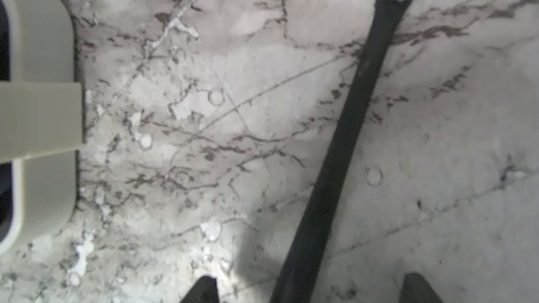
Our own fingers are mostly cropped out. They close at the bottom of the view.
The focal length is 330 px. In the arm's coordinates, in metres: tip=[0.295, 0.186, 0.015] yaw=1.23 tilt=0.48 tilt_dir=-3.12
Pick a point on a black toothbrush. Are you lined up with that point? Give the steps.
Black toothbrush: at (352, 99)
Going straight down, the gripper lands at: (311, 298)
Error right in the picture ≈ 0.011 m
Error up in the picture ≈ 0.053 m
Picture right, in the arm's axes = (cos(yaw), sin(yaw)) = (cos(1.23), sin(1.23)) = (0.334, 0.942)
Picture up, in the arm's axes = (-sin(yaw), cos(yaw)) = (-0.942, 0.334)
Move = error right × picture right + error up × picture up = 0.011 × (0.334, 0.942) + 0.053 × (-0.942, 0.334) = (-0.046, 0.028) m
Goal = tip + move = (0.295, 0.186) + (-0.046, 0.028) = (0.249, 0.214) m
Length of the move = √((-0.046)² + 0.028²) = 0.054 m
Lined up (within 0.02 m)? 0.054 ≥ 0.02, so no
